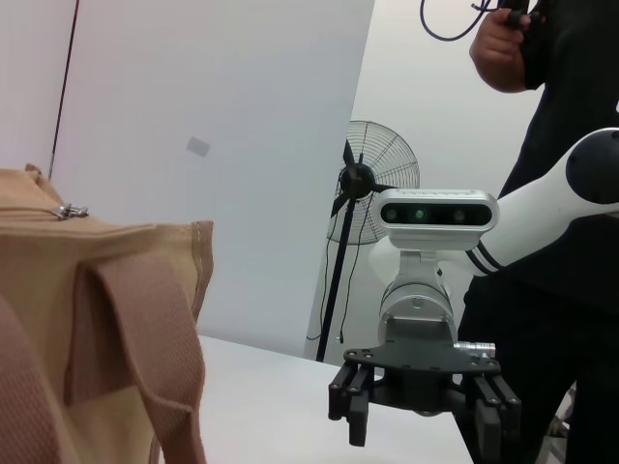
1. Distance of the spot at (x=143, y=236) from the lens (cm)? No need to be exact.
Around 29cm.
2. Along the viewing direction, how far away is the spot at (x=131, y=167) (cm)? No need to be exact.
Around 85cm.
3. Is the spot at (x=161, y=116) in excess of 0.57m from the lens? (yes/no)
Yes.
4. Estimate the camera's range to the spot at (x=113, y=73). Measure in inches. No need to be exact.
Around 33in.
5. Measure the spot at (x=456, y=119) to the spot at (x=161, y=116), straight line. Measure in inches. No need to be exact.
Around 66in.
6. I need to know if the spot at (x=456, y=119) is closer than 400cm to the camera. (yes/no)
Yes.
